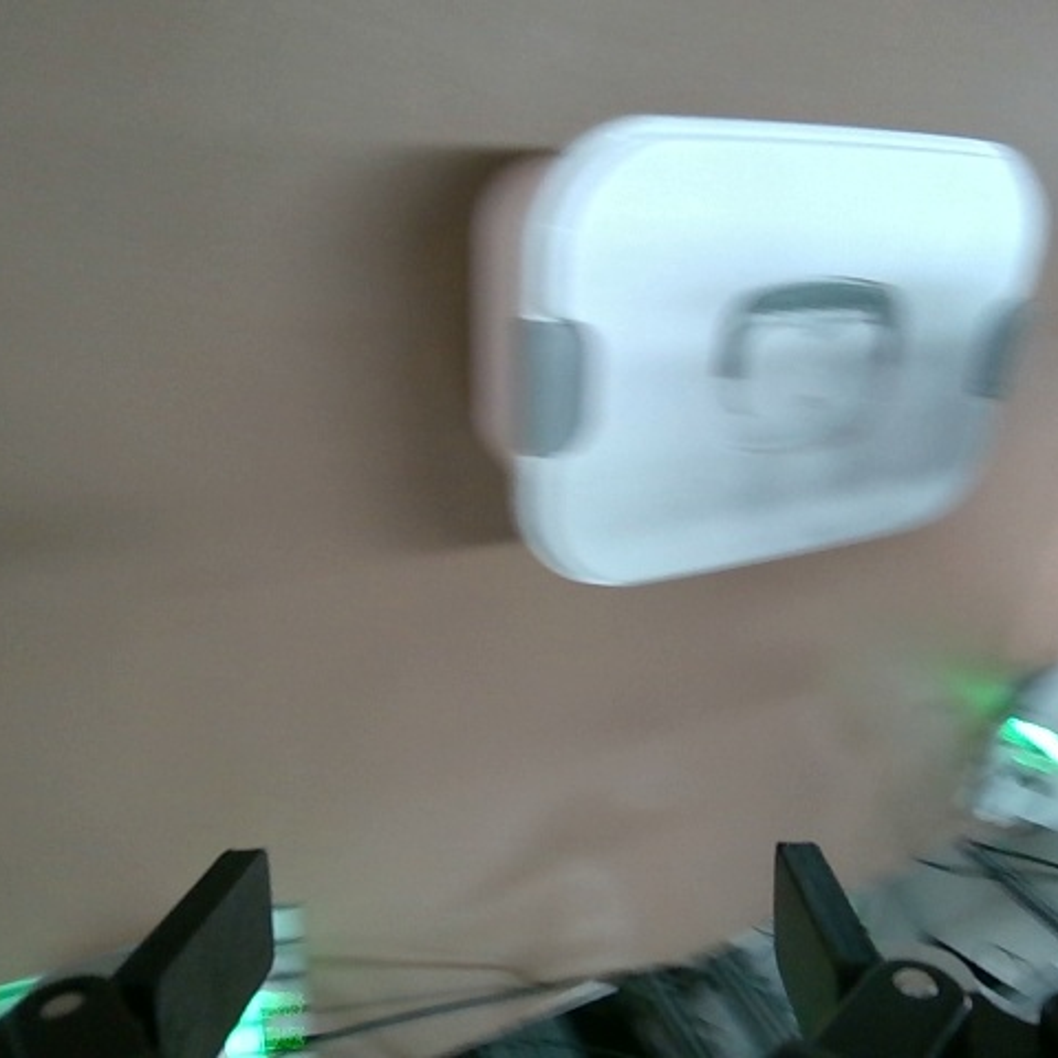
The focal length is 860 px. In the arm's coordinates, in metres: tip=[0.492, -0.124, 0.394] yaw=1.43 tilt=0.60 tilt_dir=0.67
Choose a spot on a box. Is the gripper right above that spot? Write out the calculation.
Box: at (774, 331)
Where the gripper would land: (248, 355)
Error right in the picture ≈ 0.259 m
Error up in the picture ≈ 0.012 m
Picture right, in the arm's axes = (cos(yaw), sin(yaw)) = (cos(1.43), sin(1.43)) = (0.140, 0.990)
Picture up, in the arm's axes = (-sin(yaw), cos(yaw)) = (-0.990, 0.140)
Move = error right × picture right + error up × picture up = 0.259 × (0.140, 0.990) + 0.012 × (-0.990, 0.140) = (0.024, 0.258) m
Target = tip + move = (0.492, -0.124) + (0.024, 0.258) = (0.516, 0.134) m
Distance to move = √(0.024² + 0.258²) = 0.259 m
Lined up (within 0.02 m)? 0.259 ≥ 0.02, so no
